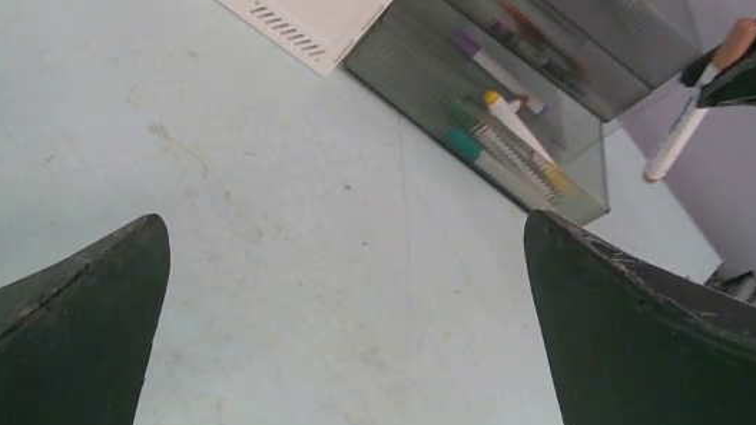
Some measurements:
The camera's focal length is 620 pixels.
The distance from the fingertips to the held marker at 679,128 is 30 cm.
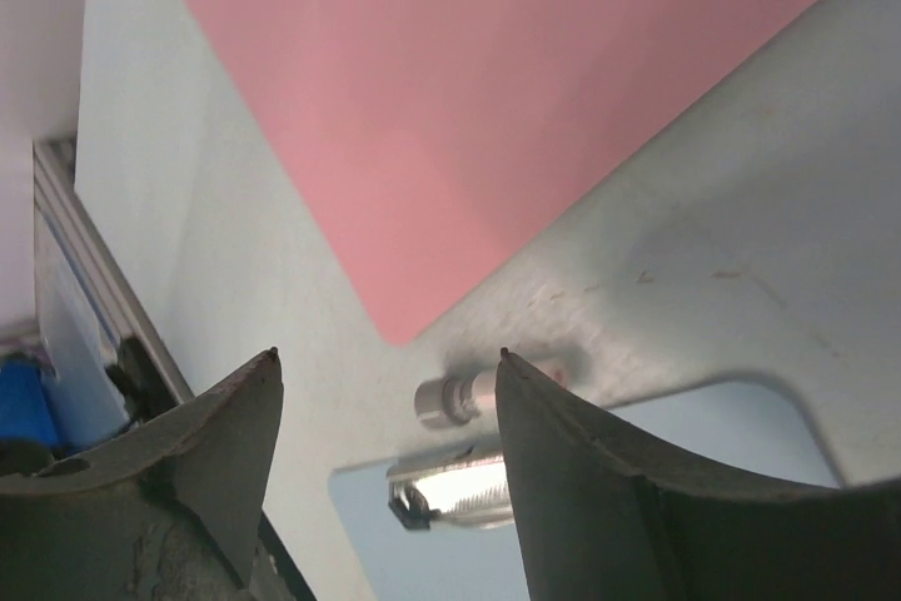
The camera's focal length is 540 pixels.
The distance from the fingertips to the blue clipboard at 723,432 is 9 cm.
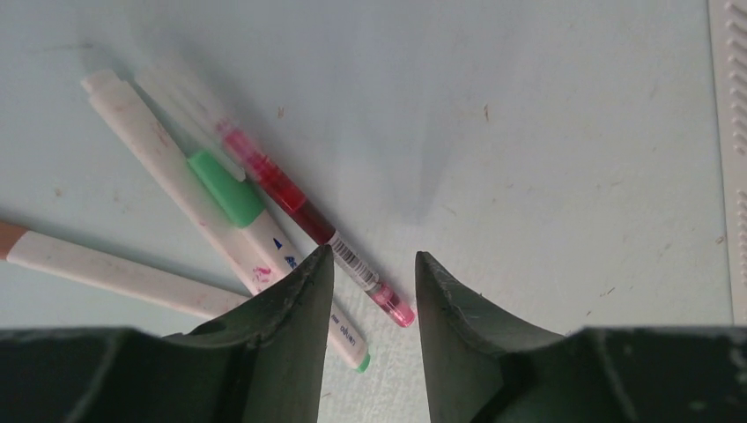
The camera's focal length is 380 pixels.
The distance from the fingertips to the green-banded white marker at 220,197 is 6 cm.
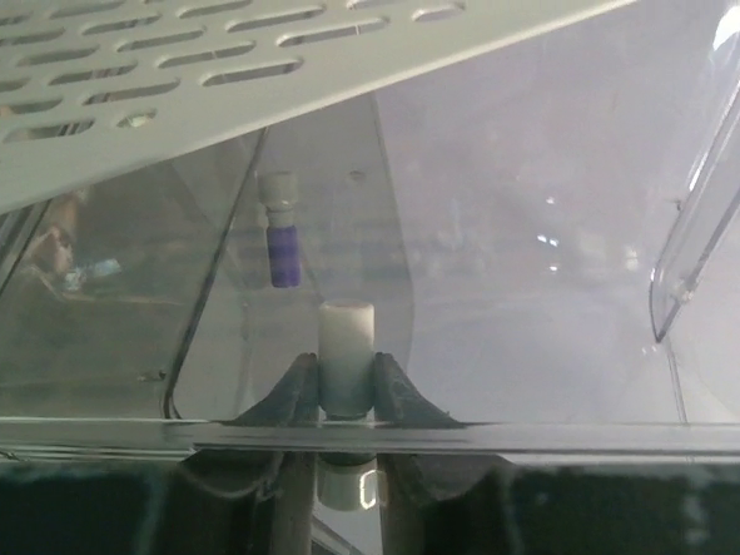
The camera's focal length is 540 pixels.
The distance from the fingertips to the white marker at 346,332 is 2 cm.
